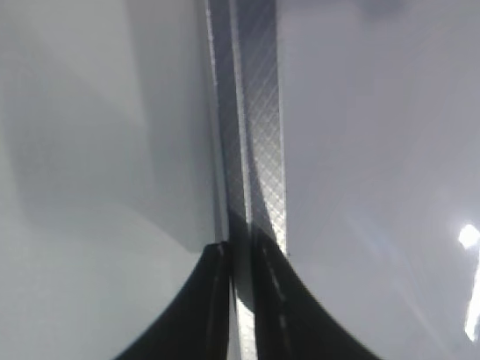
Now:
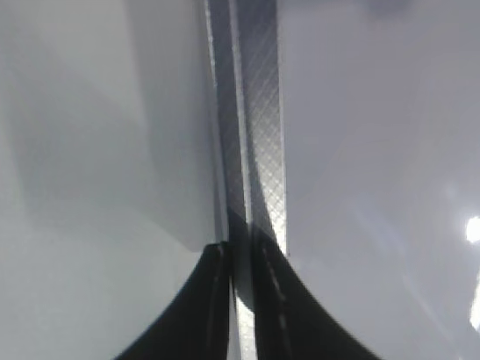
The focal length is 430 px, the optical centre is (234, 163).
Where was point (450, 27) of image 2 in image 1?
[443, 40]
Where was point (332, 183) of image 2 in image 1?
[327, 193]
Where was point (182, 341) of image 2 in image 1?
on the gripper
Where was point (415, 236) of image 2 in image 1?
[409, 245]
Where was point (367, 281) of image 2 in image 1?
[361, 289]
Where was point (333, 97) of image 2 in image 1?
[328, 108]
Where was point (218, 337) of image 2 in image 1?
on the gripper
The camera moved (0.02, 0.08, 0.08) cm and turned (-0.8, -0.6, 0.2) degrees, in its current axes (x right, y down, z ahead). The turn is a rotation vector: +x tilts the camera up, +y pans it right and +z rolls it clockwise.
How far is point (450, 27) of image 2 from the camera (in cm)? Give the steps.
In image 1: (443, 40)
Lens distortion: small
Without the rotation = (443, 40) rotated by (0.8, 0.6, -0.2) degrees = (449, 32)
Disparity in y = 32 - 27 = 5 px, too small to triangulate
Depth by eye ≈ 10.5 cm
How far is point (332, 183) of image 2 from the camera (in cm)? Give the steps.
In image 1: (327, 193)
Lens distortion: small
Without the rotation = (327, 193) rotated by (0.8, 0.6, -0.2) degrees = (332, 187)
Disparity in y = 187 - 183 = 4 px, too small to triangulate
Depth by eye ≈ 11.9 cm
